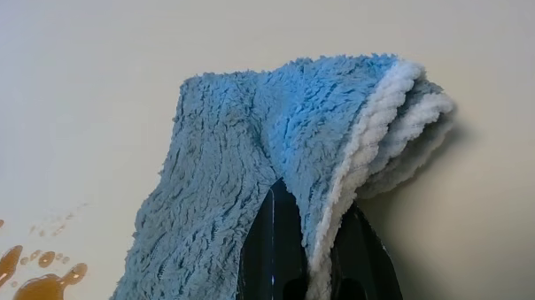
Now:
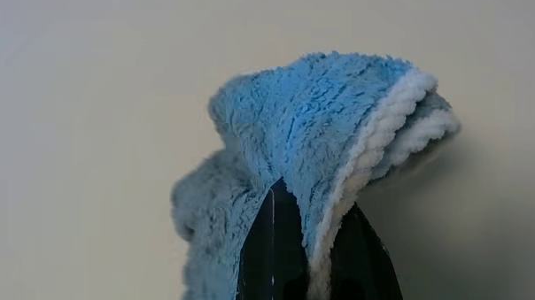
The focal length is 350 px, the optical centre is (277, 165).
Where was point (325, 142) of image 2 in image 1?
moved
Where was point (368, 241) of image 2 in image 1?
on the gripper
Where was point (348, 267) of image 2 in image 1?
on the gripper
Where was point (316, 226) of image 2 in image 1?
moved
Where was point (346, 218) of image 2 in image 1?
on the gripper
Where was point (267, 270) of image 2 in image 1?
on the gripper
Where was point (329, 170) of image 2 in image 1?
moved
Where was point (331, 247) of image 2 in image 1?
on the gripper
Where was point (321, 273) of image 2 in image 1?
moved
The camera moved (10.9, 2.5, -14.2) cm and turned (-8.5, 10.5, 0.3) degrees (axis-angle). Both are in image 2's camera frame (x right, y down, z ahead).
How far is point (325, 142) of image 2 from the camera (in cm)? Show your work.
Match in image 1: it moved, so can't triangulate
Depth ≈ 10.1 cm
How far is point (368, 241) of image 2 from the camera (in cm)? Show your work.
Match in image 1: it moves with the camera, so can't triangulate
Depth ≈ 9.2 cm
